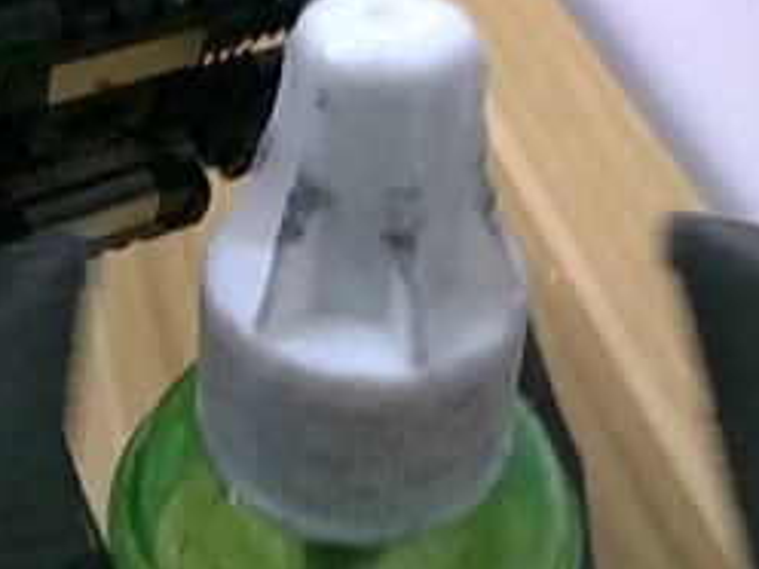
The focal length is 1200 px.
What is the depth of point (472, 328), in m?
0.087
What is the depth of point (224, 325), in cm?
8.9
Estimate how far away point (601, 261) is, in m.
0.391
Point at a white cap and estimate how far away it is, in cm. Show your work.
Location: (365, 282)
Opposite edges: (207, 257), (522, 272)
Size in the image = √((522 - 207)² + (272 - 257)²) = 315 px
True size ≈ 2.4 cm
Depth = focal length · true size / size in the image = 1200 · 2.4 / 315 = 9.1 cm
